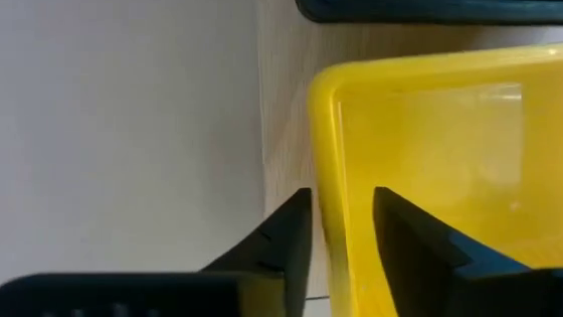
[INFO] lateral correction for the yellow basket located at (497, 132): right
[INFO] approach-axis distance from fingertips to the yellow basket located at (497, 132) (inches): 2.3
